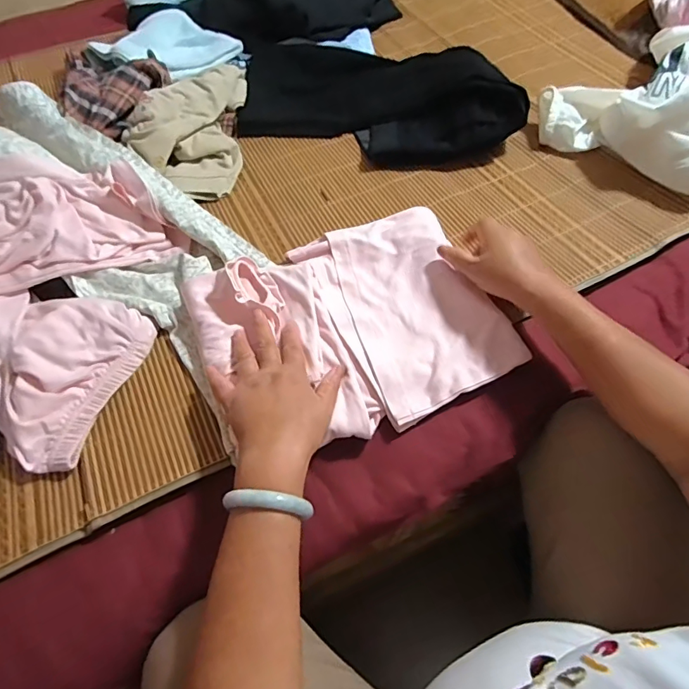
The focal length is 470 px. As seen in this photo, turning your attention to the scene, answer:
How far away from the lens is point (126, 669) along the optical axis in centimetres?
42.5

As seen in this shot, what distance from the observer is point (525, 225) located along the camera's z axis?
24.89 inches

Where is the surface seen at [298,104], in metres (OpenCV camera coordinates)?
(-0.079, -0.414, 0.785)

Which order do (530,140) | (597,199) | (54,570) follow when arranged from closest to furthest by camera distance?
(54,570) < (597,199) < (530,140)

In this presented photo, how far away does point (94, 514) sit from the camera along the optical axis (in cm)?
44.1

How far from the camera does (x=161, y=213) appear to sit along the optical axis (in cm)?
61.2

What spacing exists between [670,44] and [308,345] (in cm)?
77.7

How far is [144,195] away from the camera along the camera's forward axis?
2.034 ft

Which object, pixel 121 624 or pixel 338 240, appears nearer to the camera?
pixel 121 624

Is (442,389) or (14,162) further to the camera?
(14,162)

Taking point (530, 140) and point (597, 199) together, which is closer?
point (597, 199)

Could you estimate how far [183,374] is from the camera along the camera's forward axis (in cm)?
52.7

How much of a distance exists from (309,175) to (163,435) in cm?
44.1

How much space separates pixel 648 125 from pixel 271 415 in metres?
0.613

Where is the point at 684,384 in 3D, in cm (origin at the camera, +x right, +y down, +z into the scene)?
(29.2, 3.3, 40.1)

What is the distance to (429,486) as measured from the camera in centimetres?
47.5

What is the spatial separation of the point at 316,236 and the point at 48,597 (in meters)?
0.486

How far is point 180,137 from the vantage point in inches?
26.67

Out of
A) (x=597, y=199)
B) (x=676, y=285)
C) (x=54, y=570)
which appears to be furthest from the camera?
(x=597, y=199)

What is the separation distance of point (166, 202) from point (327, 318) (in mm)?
284

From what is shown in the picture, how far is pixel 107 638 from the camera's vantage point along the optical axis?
43.0 cm

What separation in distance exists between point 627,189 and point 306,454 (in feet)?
1.899

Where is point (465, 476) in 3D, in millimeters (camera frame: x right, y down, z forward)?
(124, 134, 481)
